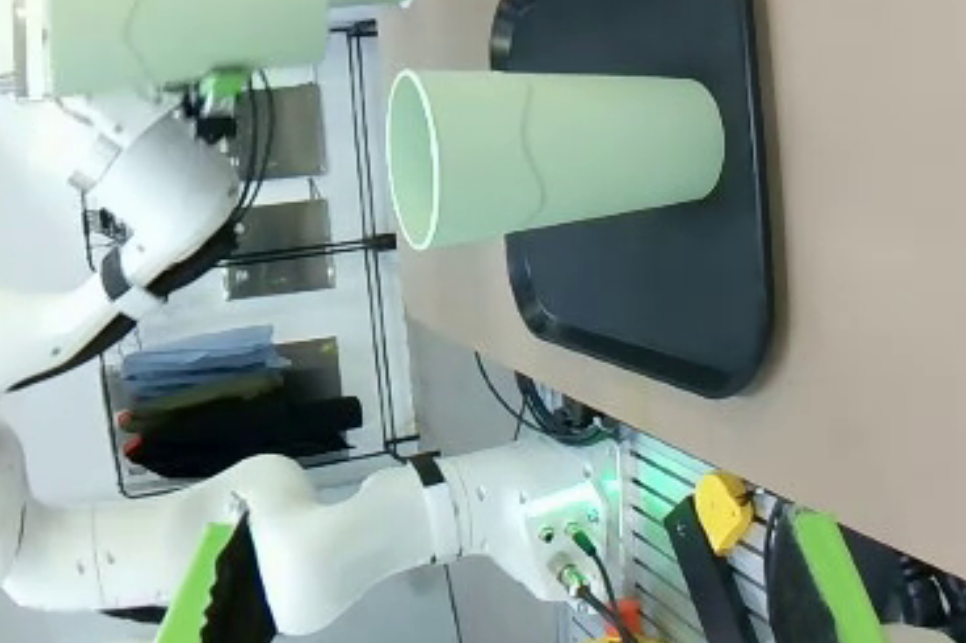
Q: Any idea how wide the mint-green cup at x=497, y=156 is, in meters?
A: 0.072 m
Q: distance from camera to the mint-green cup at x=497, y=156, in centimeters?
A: 42.6 cm
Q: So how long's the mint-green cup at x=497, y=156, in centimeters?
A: 17.2 cm
